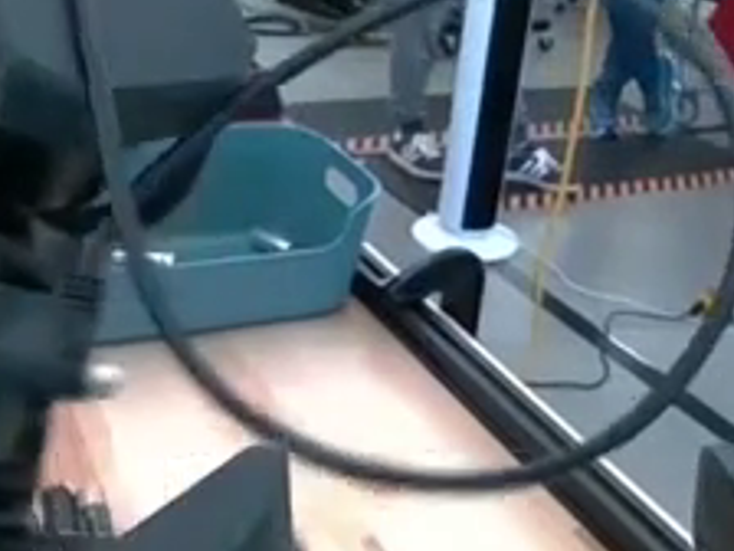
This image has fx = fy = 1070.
Need to know how much deeper the point at (x=617, y=349) is than the point at (x=257, y=316). In inches, please. Leave out the unit. -> 72.0
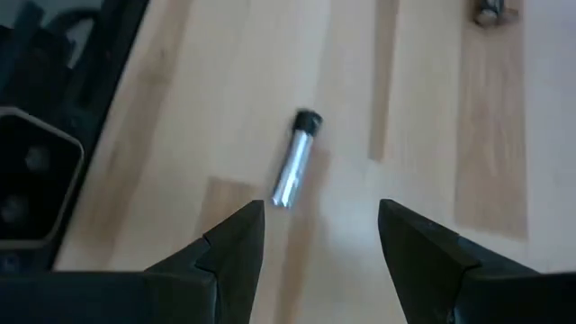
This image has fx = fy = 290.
Need to know how much deeper the point at (x=213, y=14) is than the point at (x=112, y=220). In inches, please. Leave out the unit. -> 1.2
